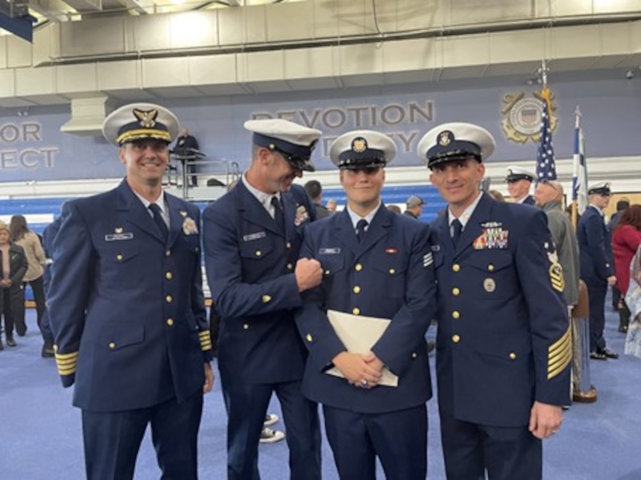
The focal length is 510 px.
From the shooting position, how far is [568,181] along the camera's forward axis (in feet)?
32.7

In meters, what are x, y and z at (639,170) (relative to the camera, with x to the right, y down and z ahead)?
(6.17, -1.35, 9.77)

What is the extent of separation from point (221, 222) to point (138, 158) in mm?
380

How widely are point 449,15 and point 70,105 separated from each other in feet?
27.1

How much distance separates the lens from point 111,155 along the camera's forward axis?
36.9 ft

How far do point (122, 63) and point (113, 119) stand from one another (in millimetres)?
8902

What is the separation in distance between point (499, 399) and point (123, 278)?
135cm

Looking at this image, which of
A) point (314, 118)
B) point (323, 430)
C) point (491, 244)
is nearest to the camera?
point (491, 244)

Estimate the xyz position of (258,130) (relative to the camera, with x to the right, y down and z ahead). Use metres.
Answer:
(-0.23, -0.40, 1.86)

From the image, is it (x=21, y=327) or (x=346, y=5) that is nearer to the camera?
(x=21, y=327)

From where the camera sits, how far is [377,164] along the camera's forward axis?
1.74 m

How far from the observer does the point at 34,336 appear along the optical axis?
6863 millimetres

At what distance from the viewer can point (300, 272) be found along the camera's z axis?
1.68m

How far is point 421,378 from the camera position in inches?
66.6

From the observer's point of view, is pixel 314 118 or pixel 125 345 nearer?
pixel 125 345

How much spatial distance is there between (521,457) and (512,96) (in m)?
9.75

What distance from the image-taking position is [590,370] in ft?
15.1

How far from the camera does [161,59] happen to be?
31.7 feet

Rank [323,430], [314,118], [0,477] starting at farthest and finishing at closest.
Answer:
[314,118] > [323,430] > [0,477]

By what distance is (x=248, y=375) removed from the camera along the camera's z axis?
191 cm

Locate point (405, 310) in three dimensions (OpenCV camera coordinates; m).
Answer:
(0.28, 0.23, 1.66)

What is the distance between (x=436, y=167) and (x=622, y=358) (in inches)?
175

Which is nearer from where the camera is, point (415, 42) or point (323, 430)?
point (323, 430)
